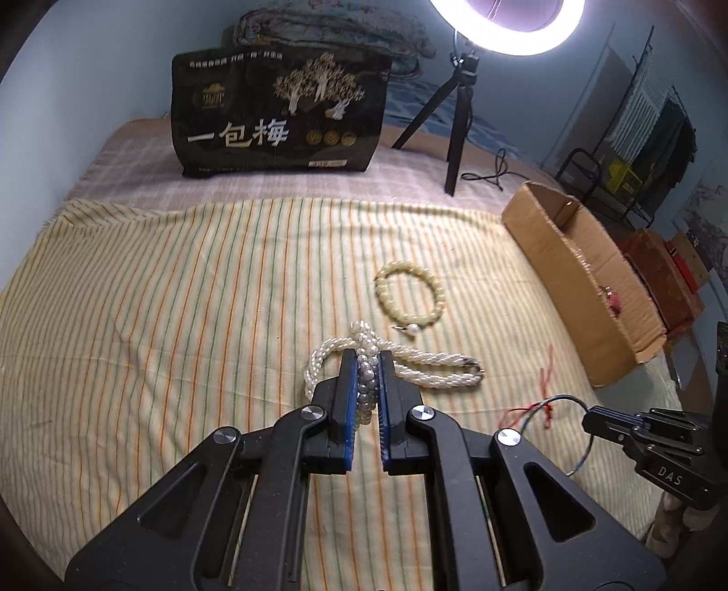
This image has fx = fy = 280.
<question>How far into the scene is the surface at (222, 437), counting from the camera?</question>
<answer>About 2.6 inches</answer>
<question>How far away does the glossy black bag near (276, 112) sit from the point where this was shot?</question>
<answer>About 9.7 inches</answer>
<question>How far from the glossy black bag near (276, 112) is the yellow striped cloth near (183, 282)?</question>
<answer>About 7.8 inches</answer>
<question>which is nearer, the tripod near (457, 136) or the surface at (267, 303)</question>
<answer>The surface at (267, 303)</answer>
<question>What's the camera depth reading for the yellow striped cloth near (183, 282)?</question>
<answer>About 7.1 inches</answer>
